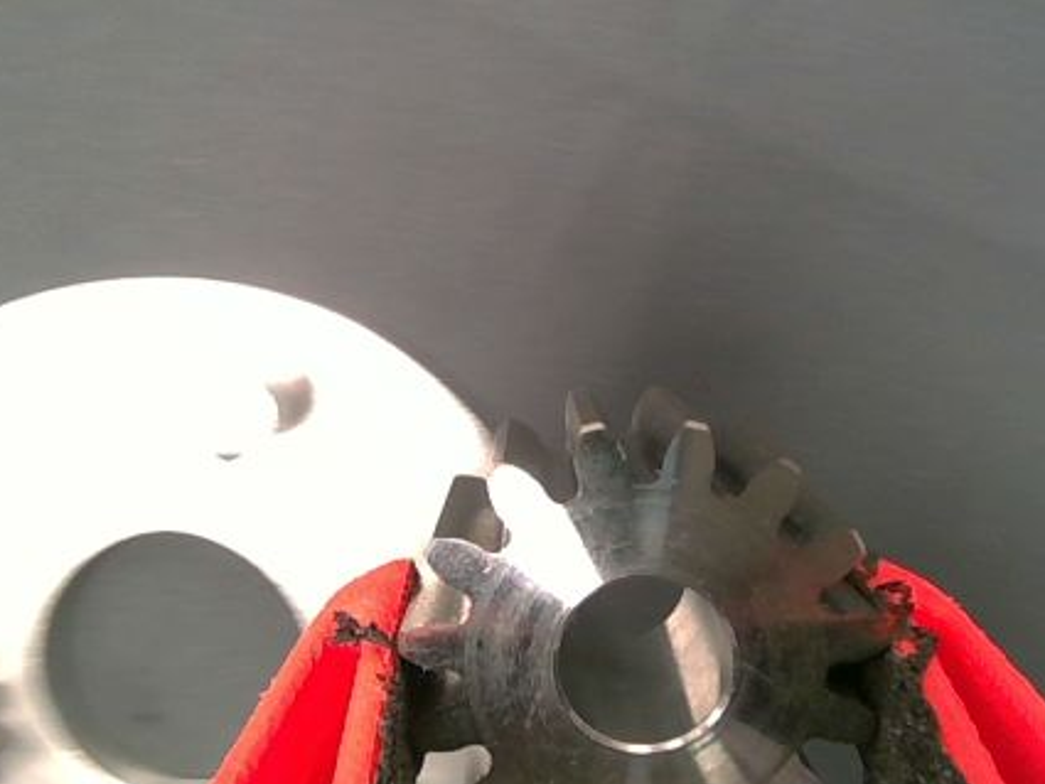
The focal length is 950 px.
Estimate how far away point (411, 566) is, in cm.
8.7
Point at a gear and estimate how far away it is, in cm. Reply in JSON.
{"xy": [640, 659], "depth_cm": 8.0}
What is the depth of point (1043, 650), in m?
0.17
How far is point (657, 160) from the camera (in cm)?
16.5
